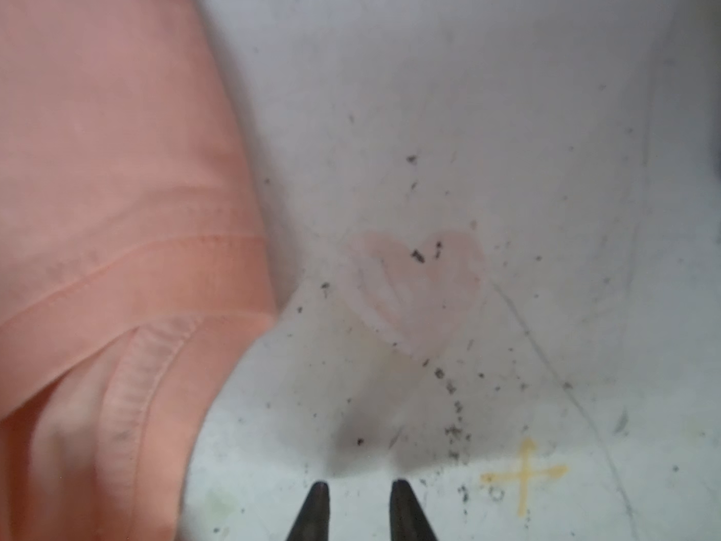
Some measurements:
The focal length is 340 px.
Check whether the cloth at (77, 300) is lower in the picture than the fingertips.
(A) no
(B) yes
(A) no
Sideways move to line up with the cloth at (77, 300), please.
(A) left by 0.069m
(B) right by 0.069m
(A) left by 0.069m
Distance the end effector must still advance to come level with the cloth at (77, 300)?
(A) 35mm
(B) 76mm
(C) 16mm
(C) 16mm
